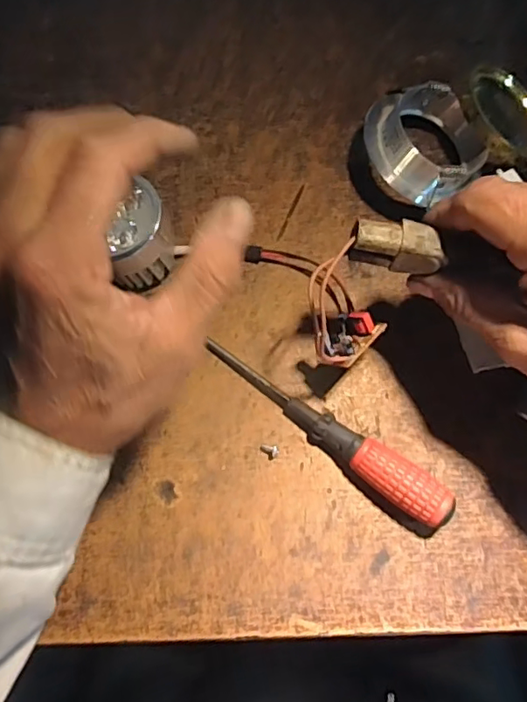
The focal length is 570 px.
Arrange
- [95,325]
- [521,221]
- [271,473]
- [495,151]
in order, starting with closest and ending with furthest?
[95,325] → [521,221] → [271,473] → [495,151]

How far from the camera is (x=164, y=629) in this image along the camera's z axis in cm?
29.0

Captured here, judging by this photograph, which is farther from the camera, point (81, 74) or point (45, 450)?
point (81, 74)

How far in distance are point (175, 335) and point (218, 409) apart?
0.117m

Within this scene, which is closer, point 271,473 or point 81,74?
point 271,473

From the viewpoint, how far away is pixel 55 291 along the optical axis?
7.52 inches

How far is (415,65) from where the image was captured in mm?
397

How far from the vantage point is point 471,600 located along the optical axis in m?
0.299

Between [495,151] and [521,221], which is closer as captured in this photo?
[521,221]

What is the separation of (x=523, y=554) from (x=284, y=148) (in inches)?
11.13

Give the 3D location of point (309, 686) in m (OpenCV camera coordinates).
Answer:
(0.043, 0.314, 0.529)

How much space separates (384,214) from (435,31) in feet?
0.500

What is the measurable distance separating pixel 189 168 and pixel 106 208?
0.608ft

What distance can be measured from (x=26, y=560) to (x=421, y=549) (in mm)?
198

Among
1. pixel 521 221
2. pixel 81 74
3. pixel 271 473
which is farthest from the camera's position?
pixel 81 74

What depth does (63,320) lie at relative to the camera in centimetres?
19.5

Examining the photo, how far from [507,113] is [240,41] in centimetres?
18.6

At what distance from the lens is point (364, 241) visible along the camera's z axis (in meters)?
0.261

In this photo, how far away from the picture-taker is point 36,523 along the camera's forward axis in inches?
8.73

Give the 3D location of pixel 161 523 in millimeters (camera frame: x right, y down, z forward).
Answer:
(-55, 93, 305)

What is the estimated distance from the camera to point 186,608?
0.965ft

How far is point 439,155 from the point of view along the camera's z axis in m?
0.376

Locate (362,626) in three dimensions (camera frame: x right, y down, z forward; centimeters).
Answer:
(5.1, 14.3, 29.5)
